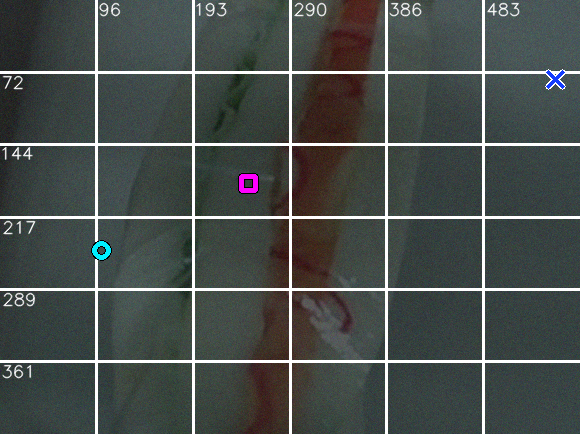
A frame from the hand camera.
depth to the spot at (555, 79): 0.262 m.
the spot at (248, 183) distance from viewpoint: 0.150 m.
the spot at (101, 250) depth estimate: 0.285 m.
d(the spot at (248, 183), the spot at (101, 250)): 0.147 m.
